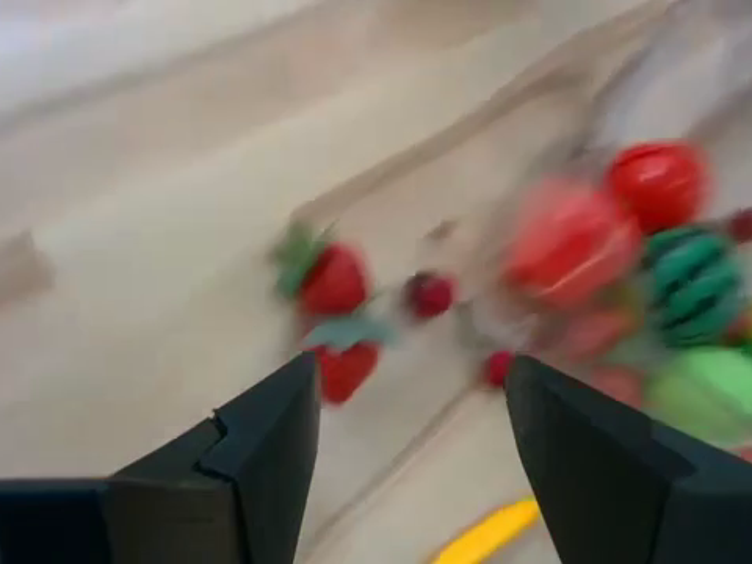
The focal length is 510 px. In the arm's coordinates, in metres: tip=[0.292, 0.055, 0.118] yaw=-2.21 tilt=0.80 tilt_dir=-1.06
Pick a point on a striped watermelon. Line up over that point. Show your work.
Striped watermelon: at (694, 273)
Where the gripper would land: (286, 427)
Gap right in the picture: about 0.180 m
Gap up in the picture: about 0.071 m
Picture right, in the arm's axes = (cos(yaw), sin(yaw)) = (cos(-2.21), sin(-2.21)) = (-0.597, -0.803)
Picture up, in the arm's axes = (-sin(yaw), cos(yaw)) = (0.803, -0.597)
Move = gap right * picture right + gap up * picture up = 0.180 * (-0.597, -0.803) + 0.071 * (0.803, -0.597) = (-0.050, -0.187) m
New position = tip + move = (0.292, 0.055) + (-0.050, -0.187) = (0.242, -0.132) m
Length of the move = sqrt((-0.050)^2 + (-0.187)^2) = 0.194 m
Lined up to begin with (within 0.02 m)? 0.194 >= 0.02, so no
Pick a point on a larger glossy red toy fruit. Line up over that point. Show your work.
Larger glossy red toy fruit: at (655, 177)
Where the gripper would land: (286, 427)
Gap right in the picture: about 0.173 m
Gap up in the picture: about 0.125 m
Picture right, in the arm's axes = (cos(yaw), sin(yaw)) = (cos(-2.21), sin(-2.21)) = (-0.597, -0.803)
Picture up, in the arm's axes = (-sin(yaw), cos(yaw)) = (0.803, -0.597)
Move = gap right * picture right + gap up * picture up = 0.173 * (-0.597, -0.803) + 0.125 * (0.803, -0.597) = (-0.003, -0.214) m
New position = tip + move = (0.292, 0.055) + (-0.003, -0.214) = (0.289, -0.159) m
Length of the move = sqrt((-0.003)^2 + (-0.214)^2) = 0.214 m
Lined up to begin with (within 0.02 m)? 0.214 >= 0.02, so no
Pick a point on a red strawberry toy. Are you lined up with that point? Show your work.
Red strawberry toy: at (321, 276)
Where the gripper would land: (286, 427)
Gap right in the picture: about 0.005 m
Gap up in the picture: about 0.059 m
Picture right, in the arm's axes = (cos(yaw), sin(yaw)) = (cos(-2.21), sin(-2.21)) = (-0.597, -0.803)
Picture up, in the arm's axes = (-sin(yaw), cos(yaw)) = (0.803, -0.597)
Move = gap right * picture right + gap up * picture up = 0.005 * (-0.597, -0.803) + 0.059 * (0.803, -0.597) = (0.044, -0.039) m
New position = tip + move = (0.292, 0.055) + (0.044, -0.039) = (0.336, 0.016) m
Length of the move = sqrt(0.044^2 + (-0.039)^2) = 0.059 m
Lined up (within 0.02 m)? 0.059 >= 0.02, so no
